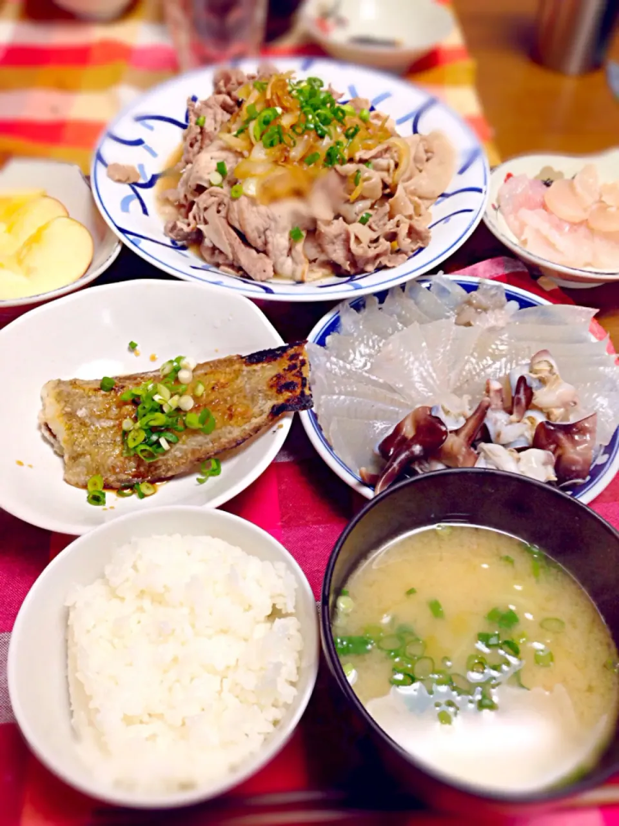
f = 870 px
Q: What's the grasp width for the grilled fish fillet? Tell me briefly.
A: About 5.0 cm across.
Q: is the bowl of white rice at (164, 657) over 6 cm wide
Return a boolean.
A: true
Q: how far between the bowl of white rice at (164, 657) and the grilled fish fillet at (224, 398)
Tell me briefly.
A: Around 14.1 cm, point to point.
Q: Actual length of the blue and white patterned plate at (164, 134), please. Tell me briefly.
A: Roughly 23.9 cm.
Q: Is it the bowl of white rice at (164, 657) or the grilled fish fillet that's closer to the camera? Tell me briefly.
A: The bowl of white rice is in front.
Q: What depth would a depth sensor at the camera report for the white fish sashimi slice at (356, 392)? Tell me briefly.
A: Roughly 43.6 cm.
Q: What's the depth to the blue and white patterned plate at (164, 134)? Tell me briefly.
A: Somewhere near 55.7 cm.
